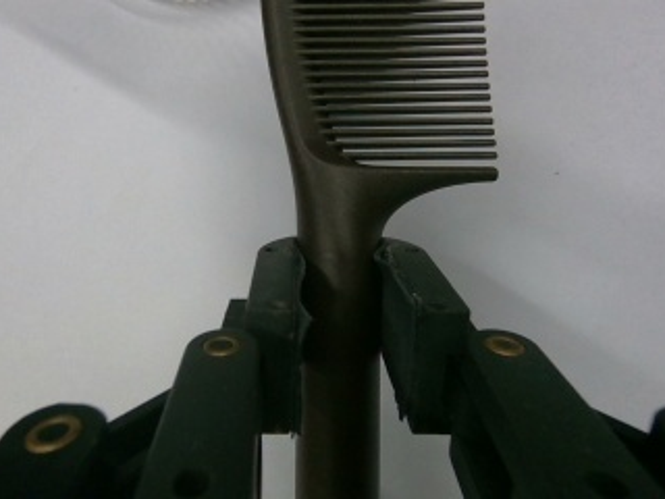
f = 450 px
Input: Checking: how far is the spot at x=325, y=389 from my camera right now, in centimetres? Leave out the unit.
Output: 8.6
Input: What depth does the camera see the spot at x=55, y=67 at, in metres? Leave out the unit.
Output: 0.194
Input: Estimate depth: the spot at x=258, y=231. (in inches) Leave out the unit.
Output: 6.4
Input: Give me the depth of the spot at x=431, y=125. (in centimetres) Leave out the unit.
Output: 8.4
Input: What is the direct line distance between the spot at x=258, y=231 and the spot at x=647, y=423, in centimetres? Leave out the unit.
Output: 13.2
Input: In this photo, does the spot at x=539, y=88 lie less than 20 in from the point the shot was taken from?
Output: Yes
